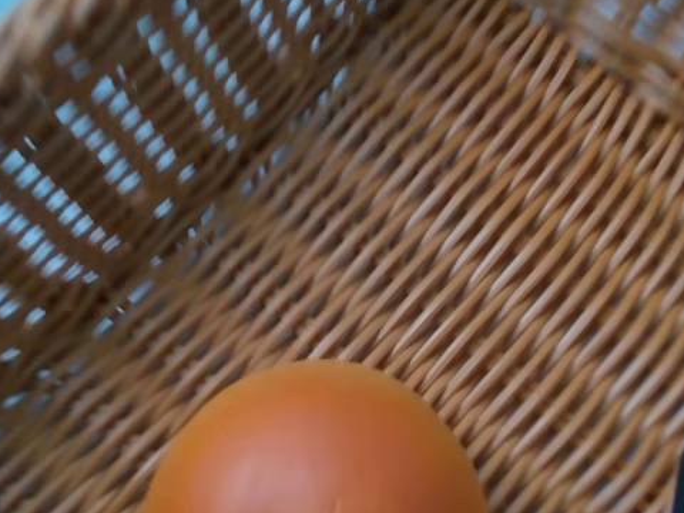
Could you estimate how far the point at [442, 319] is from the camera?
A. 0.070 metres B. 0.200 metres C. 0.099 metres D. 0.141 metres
B. 0.200 metres
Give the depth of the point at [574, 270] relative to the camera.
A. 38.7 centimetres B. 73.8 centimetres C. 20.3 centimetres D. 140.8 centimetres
C. 20.3 centimetres
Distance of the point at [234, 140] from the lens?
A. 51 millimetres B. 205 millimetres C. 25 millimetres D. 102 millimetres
B. 205 millimetres
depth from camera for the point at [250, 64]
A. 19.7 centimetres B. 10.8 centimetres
A. 19.7 centimetres
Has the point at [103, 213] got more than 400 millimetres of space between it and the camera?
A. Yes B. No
B. No
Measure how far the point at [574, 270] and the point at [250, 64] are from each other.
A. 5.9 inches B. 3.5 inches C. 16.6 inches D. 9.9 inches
B. 3.5 inches
